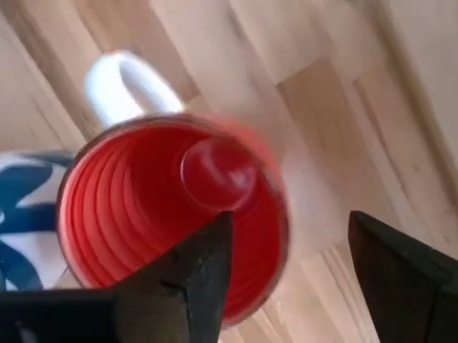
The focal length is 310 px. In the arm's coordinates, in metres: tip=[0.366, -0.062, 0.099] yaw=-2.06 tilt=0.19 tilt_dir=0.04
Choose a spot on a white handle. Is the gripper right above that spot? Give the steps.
White handle: pixel (111, 87)
Spot straight below the gripper: (294, 169)
Offset right in the picture: about -0.075 m
Offset up in the picture: about 0.050 m
Picture right, in the arm's axes = (cos(yaw), sin(yaw)) = (cos(-2.06), sin(-2.06)) = (-0.470, -0.883)
Picture up, in the arm's axes = (-sin(yaw), cos(yaw)) = (0.883, -0.470)
Move = offset right * picture right + offset up * picture up = -0.075 * (-0.470, -0.883) + 0.050 * (0.883, -0.470) = (0.079, 0.043) m
Target = tip + move = (0.366, -0.062) + (0.079, 0.043) = (0.445, -0.019) m
Distance to move = sqrt(0.079^2 + 0.043^2) = 0.090 m
Lined up (within 0.02 m)? 0.090 >= 0.02, so no
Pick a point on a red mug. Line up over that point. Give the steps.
Red mug: pixel (176, 167)
Spot straight below the gripper: (294, 169)
Offset right in the picture: about -0.075 m
Offset up in the picture: about 0.004 m
Picture right, in the arm's axes = (cos(yaw), sin(yaw)) = (cos(-2.06), sin(-2.06)) = (-0.470, -0.883)
Picture up, in the arm's axes = (-sin(yaw), cos(yaw)) = (0.883, -0.470)
Move = offset right * picture right + offset up * picture up = -0.075 * (-0.470, -0.883) + 0.004 * (0.883, -0.470) = (0.039, 0.064) m
Target = tip + move = (0.366, -0.062) + (0.039, 0.064) = (0.405, 0.002) m
Distance to move = sqrt(0.039^2 + 0.064^2) = 0.075 m
Lined up before moving (within 0.02 m)? 0.075 >= 0.02, so no
